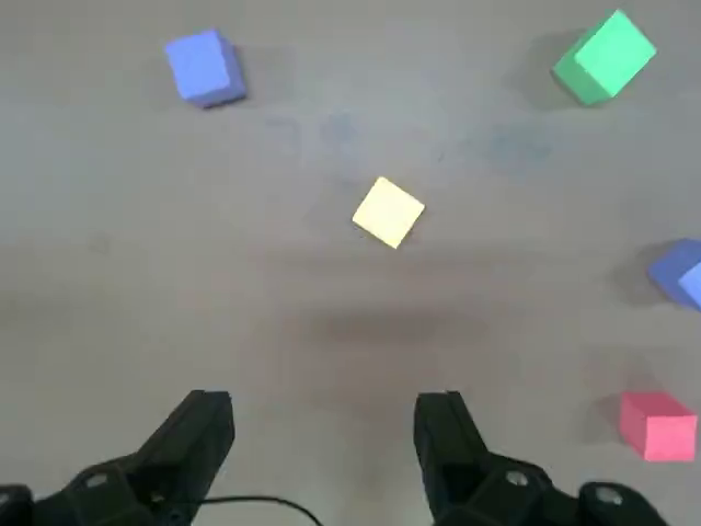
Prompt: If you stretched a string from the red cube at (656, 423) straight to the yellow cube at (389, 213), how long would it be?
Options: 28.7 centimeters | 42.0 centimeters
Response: 42.0 centimeters

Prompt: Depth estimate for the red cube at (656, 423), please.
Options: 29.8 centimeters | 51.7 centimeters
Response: 51.7 centimeters

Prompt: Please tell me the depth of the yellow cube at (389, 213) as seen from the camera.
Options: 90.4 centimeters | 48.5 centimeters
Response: 48.5 centimeters

